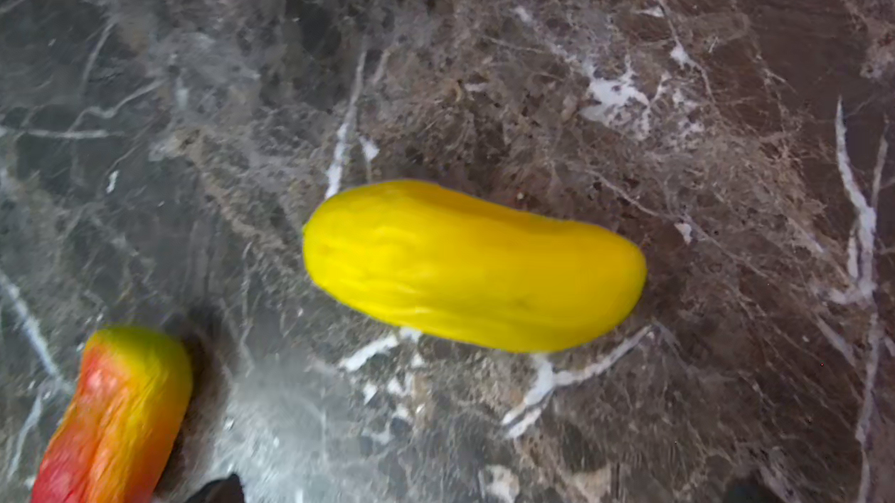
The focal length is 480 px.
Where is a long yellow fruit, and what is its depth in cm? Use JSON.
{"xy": [467, 269], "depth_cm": 15.2}
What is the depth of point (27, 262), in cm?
22.4
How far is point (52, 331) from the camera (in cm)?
21.7
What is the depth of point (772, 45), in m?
0.21
